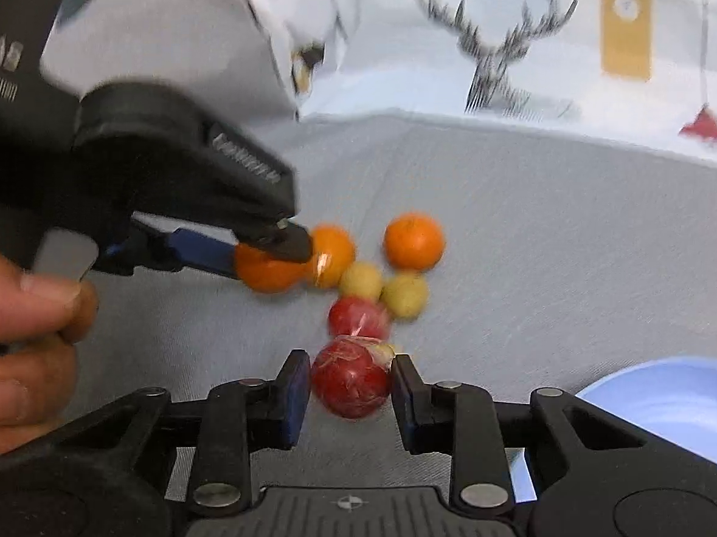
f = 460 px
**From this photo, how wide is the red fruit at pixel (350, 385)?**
around 1.0 inches

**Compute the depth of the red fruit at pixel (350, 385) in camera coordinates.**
around 5.1 inches

